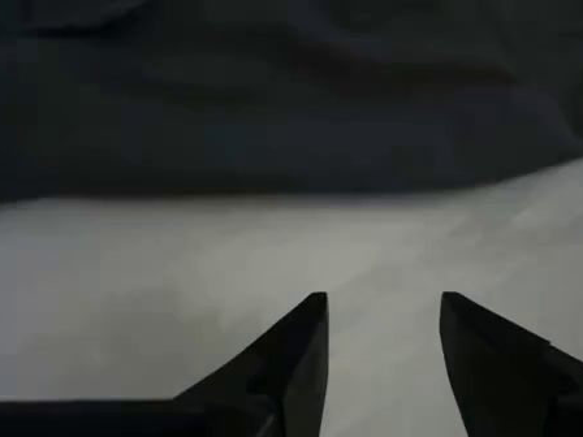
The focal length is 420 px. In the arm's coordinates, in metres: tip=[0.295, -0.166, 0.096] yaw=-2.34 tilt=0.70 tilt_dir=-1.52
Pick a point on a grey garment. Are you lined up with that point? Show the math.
Grey garment: at (108, 96)
Where the gripper would land if lowered vertically: (267, 307)
Offset right in the picture ≈ -0.071 m
Offset up in the picture ≈ 0.088 m
Picture right, in the arm's axes = (cos(yaw), sin(yaw)) = (cos(-2.34), sin(-2.34)) = (-0.696, -0.718)
Picture up, in the arm's axes = (-sin(yaw), cos(yaw)) = (0.718, -0.696)
Move = offset right × picture right + offset up × picture up = -0.071 × (-0.696, -0.718) + 0.088 × (0.718, -0.696) = (0.113, -0.010) m
New position = tip + move = (0.295, -0.166) + (0.113, -0.010) = (0.408, -0.176) m
Length of the move = √(0.113² + (-0.010)²) = 0.113 m
Lined up (within 0.02 m)? 0.113 ≥ 0.02, so no
